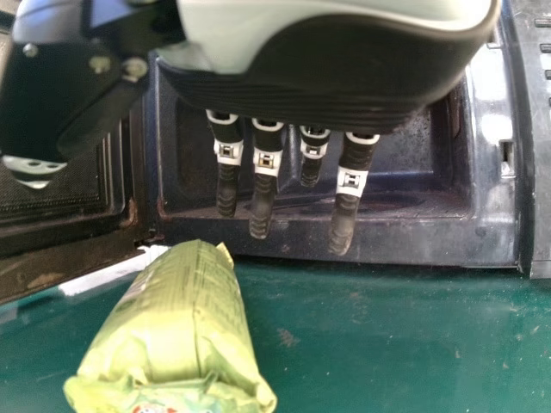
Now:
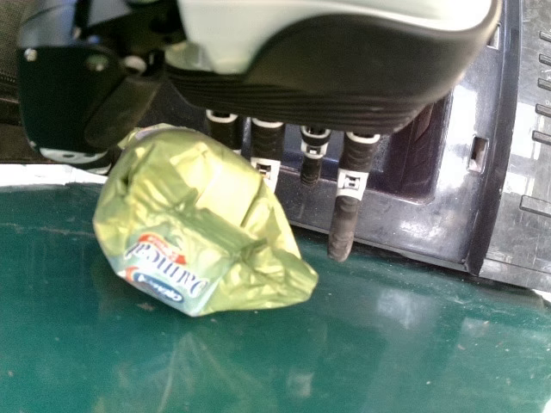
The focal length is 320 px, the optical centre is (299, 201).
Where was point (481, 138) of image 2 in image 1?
[507, 142]
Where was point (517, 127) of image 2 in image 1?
[536, 127]
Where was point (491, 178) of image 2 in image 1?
[524, 180]
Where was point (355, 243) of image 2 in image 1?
[414, 267]
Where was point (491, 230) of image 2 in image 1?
[533, 233]
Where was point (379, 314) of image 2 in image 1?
[435, 346]
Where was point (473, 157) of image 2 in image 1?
[505, 159]
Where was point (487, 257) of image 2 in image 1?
[534, 259]
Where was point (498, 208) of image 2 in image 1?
[535, 211]
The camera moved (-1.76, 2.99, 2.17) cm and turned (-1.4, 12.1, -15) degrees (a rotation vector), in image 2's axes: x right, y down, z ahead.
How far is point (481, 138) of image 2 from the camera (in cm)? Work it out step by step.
In image 1: (507, 142)
Lens distortion: too large to triangulate
Depth ≈ 19.7 cm
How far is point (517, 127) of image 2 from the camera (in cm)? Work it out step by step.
In image 1: (536, 127)
Lens distortion: too large to triangulate
Depth ≈ 16.7 cm
